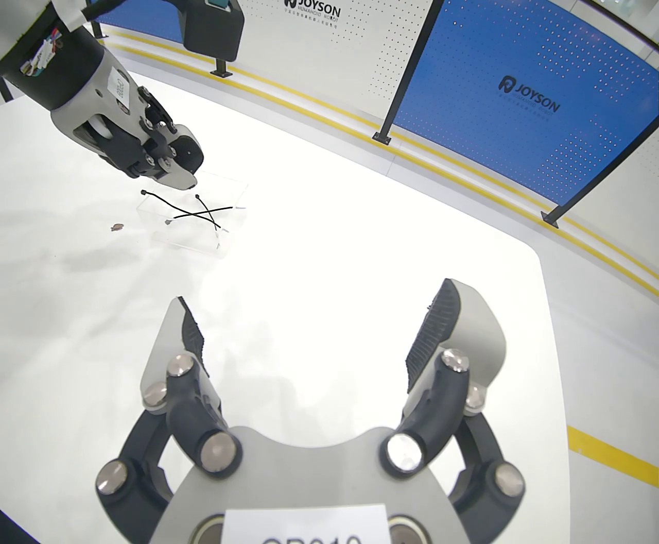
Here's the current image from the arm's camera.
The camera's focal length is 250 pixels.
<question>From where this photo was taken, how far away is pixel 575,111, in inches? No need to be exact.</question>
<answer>51</answer>
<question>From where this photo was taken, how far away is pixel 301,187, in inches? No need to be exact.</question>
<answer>16</answer>
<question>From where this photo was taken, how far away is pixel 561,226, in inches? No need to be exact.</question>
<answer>69</answer>
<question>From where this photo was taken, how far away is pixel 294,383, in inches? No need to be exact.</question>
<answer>9</answer>
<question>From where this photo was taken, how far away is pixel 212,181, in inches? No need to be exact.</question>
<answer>14</answer>
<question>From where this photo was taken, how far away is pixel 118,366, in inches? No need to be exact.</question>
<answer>8</answer>
